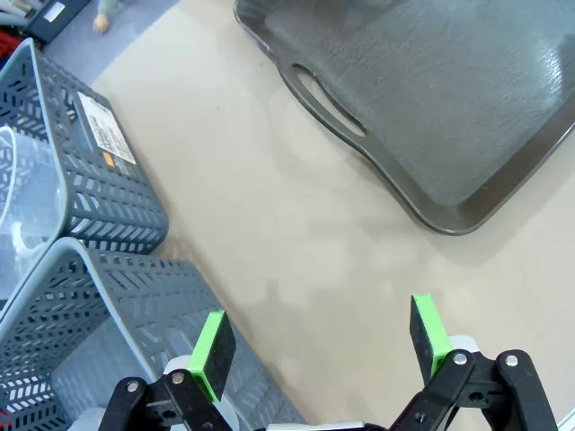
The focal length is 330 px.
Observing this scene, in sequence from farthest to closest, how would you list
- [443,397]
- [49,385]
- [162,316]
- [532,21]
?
[49,385] → [532,21] → [162,316] → [443,397]

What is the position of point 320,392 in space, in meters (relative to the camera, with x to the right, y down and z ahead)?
(0.024, 0.138, 0.236)

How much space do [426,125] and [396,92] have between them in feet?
0.120

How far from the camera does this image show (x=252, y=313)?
0.835ft

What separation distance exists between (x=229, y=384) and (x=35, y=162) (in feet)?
0.744

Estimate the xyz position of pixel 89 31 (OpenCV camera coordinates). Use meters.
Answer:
(-1.388, -1.309, 1.682)

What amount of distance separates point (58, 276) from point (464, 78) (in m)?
0.334

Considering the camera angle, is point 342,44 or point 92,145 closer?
point 92,145

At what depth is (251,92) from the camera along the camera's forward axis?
0.273m

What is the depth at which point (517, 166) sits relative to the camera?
20.1 cm

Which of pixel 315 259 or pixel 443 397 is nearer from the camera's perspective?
pixel 443 397

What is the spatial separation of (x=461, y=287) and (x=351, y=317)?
0.087m

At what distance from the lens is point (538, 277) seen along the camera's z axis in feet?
0.670

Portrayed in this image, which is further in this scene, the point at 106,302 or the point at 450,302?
the point at 450,302

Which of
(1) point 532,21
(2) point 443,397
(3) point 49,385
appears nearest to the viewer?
(2) point 443,397

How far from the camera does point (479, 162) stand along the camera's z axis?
0.220 metres

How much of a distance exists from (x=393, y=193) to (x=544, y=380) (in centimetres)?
21.4

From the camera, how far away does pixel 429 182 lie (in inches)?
9.00

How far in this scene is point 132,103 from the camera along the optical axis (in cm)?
30.6

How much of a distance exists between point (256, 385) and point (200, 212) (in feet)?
0.488

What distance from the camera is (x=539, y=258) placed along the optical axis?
0.205 meters

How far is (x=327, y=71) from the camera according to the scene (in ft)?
0.837

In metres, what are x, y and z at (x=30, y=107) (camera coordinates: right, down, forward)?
(-0.282, -0.123, 0.258)
